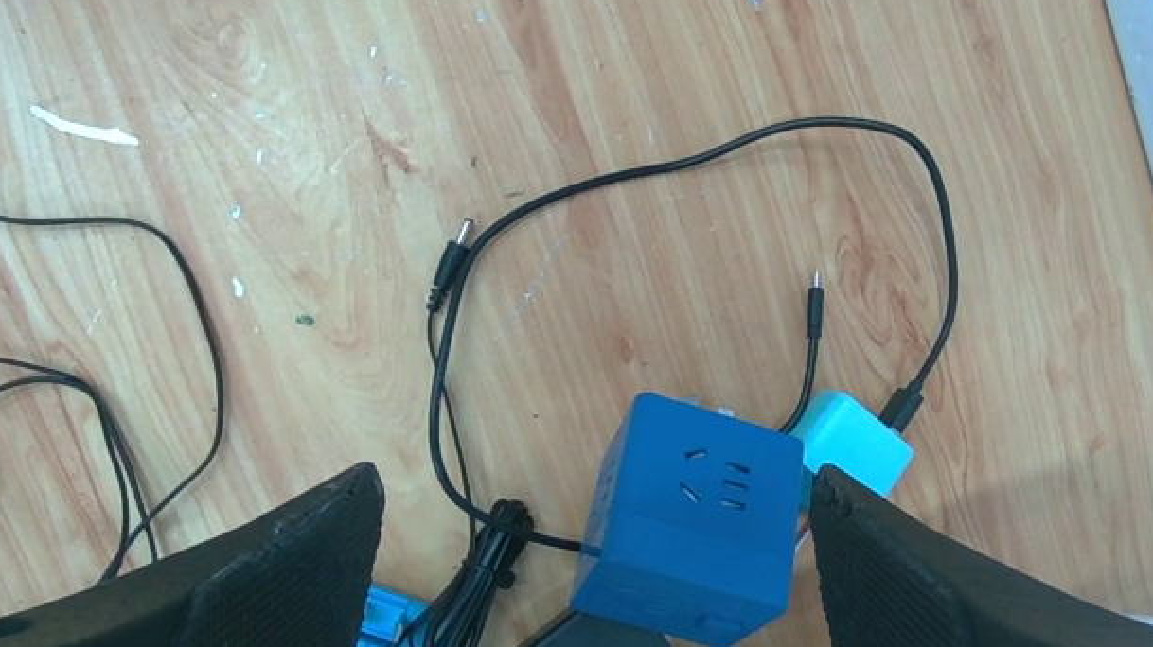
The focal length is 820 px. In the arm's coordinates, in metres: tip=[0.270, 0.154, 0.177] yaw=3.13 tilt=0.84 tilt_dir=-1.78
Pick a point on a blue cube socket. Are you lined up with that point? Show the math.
Blue cube socket: at (686, 557)
Spot straight below the gripper: (523, 410)
Gap right in the image ≈ 0.040 m
Gap up in the image ≈ -0.038 m
Image right, in the arm's axes = (cos(yaw), sin(yaw)) = (cos(3.13), sin(3.13)) = (-1.000, 0.012)
Image up, in the arm's axes = (-sin(yaw), cos(yaw)) = (-0.012, -1.000)
Move = gap right * image right + gap up * image up = 0.040 * (-1.000, 0.012) + (-0.038) * (-0.012, -1.000) = (-0.040, 0.038) m
New position = tip + move = (0.270, 0.154) + (-0.040, 0.038) = (0.230, 0.192) m
Length of the move = sqrt((-0.040)^2 + 0.038^2) = 0.055 m
Lined up (within 0.02 m)? 0.055 >= 0.02, so no
